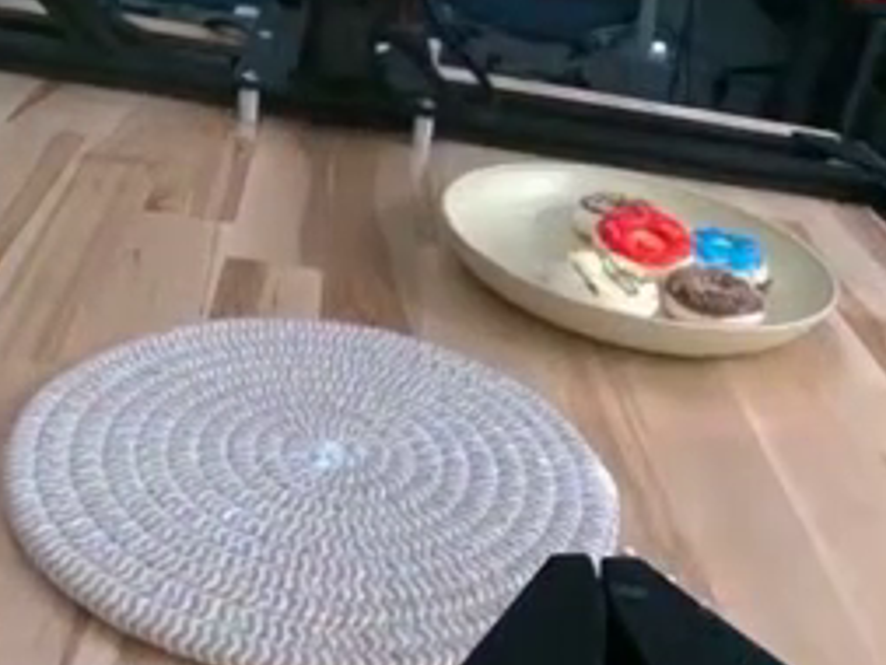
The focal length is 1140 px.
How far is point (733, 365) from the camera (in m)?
0.519
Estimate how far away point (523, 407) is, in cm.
43.9
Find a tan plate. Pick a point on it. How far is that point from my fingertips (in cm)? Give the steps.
Where the fingertips would meet: at (607, 599), depth ≈ 10.9 cm
Tan plate: at (506, 208), depth ≈ 58.9 cm
Forward = object depth − fingertip depth = 58.9 − 10.9 = 48.0 cm
Right of the fingertips ≈ -0.6 cm
Down from the fingertips ≈ -12.1 cm
Distance = √(forward² + right² + down²) = √(48.0² + (-0.6)² + (-12.1)²) = 49.5 cm
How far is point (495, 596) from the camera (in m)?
0.341
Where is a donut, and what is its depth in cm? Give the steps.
Pixel: (639, 232)
Opposite edges: (601, 217), (685, 259)
Span in pixels = √((685 − 601)² + (259 − 217)²) = 94 px
Real span ≈ 4.7 cm
Depth = focal length × real span ÷ span in pixels = 1140 × 4.7 ÷ 94 = 57.0 cm
